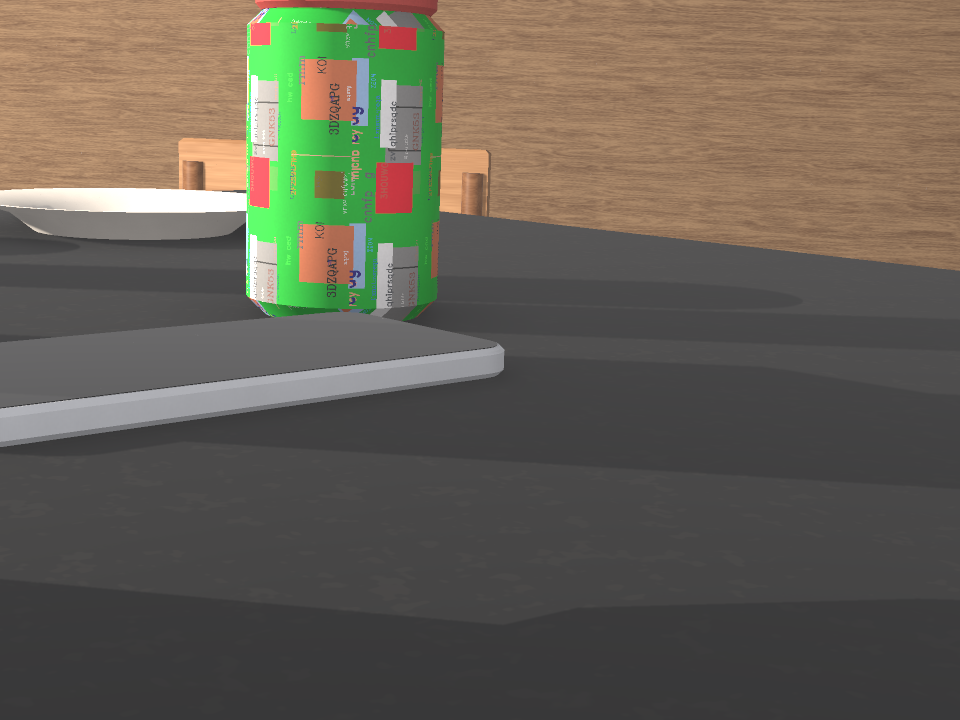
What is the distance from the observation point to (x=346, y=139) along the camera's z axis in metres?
0.447

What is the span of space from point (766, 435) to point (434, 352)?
0.092m

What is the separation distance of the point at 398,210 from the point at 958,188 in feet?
7.804

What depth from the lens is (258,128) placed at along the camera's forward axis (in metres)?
0.459

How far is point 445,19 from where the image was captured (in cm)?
273.6

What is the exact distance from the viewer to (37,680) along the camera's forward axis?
178 millimetres

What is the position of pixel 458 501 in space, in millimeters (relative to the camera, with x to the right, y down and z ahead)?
(-4, 26, 264)

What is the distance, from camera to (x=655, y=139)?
2.710 m

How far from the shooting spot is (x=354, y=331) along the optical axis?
1.311ft

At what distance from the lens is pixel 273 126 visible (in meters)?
0.453

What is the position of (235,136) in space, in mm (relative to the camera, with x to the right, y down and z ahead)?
(-490, -448, 2843)

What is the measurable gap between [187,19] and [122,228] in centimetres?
225.1

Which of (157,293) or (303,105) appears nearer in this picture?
(303,105)

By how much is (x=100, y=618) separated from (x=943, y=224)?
103.73 inches

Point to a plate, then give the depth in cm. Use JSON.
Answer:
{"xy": [127, 221], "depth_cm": 68.5}

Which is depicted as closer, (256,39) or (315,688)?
(315,688)

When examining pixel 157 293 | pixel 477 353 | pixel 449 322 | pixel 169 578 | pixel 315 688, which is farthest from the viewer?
pixel 157 293

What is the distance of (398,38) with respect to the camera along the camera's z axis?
447mm
